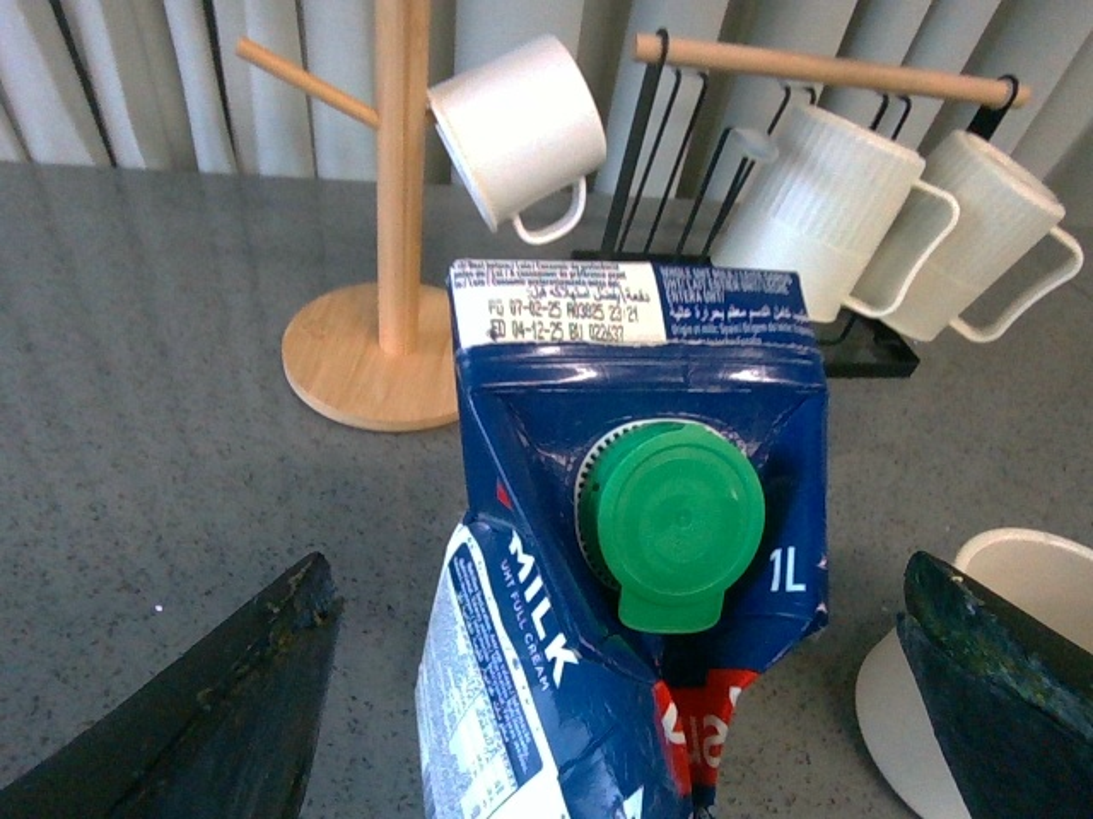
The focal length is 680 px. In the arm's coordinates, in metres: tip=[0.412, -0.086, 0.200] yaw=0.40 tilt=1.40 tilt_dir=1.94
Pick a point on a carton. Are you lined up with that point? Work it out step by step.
Carton: pixel (641, 444)
Going straight down, the gripper lands at: (601, 575)
Offset right in the image ≈ 0.004 m
Offset up in the image ≈ 0.015 m
Image right, in the arm's axes = (cos(yaw), sin(yaw)) = (cos(0.40), sin(0.40)) = (0.921, 0.389)
Image up, in the arm's axes = (-sin(yaw), cos(yaw)) = (-0.389, 0.921)
Move = offset right * image right + offset up * image up = 0.004 * (0.921, 0.389) + 0.015 * (-0.389, 0.921) = (-0.002, 0.015) m
Goal = tip + move = (0.412, -0.086) + (-0.002, 0.015) = (0.410, -0.071) m
Distance to move = sqrt((-0.002)^2 + 0.015^2) = 0.015 m
Lined up (within 0.02 m)? 0.015 < 0.02, so yes
